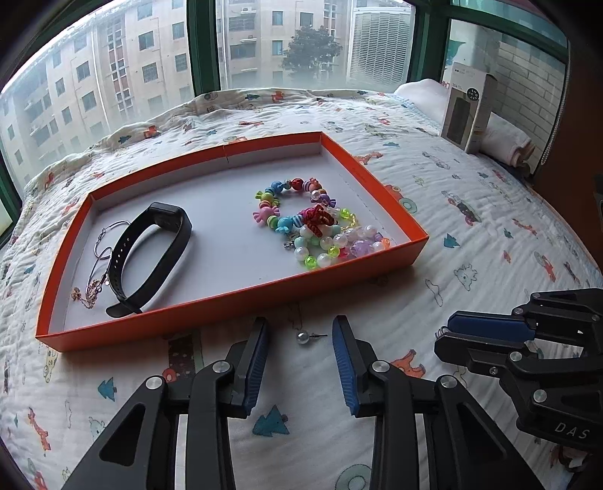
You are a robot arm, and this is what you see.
Query: Find the depth of the carton at x=469, y=109. Roughly is fine. Reply in plain English.
Result: I'd say 269 mm.
Query: camera to the orange tray at x=241, y=298 distance pls
Roughly is fine. Reply in plain English.
Result: Close to 114 mm.
Query: At what distance from the camera does the pearl stud earring at x=303, y=338 appear? Roughly is fine. Reply in plain English.
Result: 122 mm.
Query: which is nearer, the spot at pixel x=413, y=368 or the spot at pixel x=134, y=285
Reply in plain English.
Result: That would be the spot at pixel x=413, y=368.
Query: What's the distance between the orange tray at x=241, y=298 and the spot at pixel x=121, y=226? Roughly is fine. Reply in plain English.
Result: My estimate is 180 mm.
Query: Please compute the straight-line distance between the spot at pixel x=397, y=272 and the black wristband at x=151, y=256. Roughly is fine. Reply in plain English.
Result: The distance is about 191 mm.
Query: I'm trying to tell which is farther from the camera, the spot at pixel x=425, y=122 or the black wristband at x=151, y=256. Reply in plain English.
Result: The spot at pixel x=425, y=122 is further away.
Query: What distance separates the spot at pixel x=102, y=254 from the camera? Roughly is fine. Reply in plain English.
Result: 160 mm, roughly.
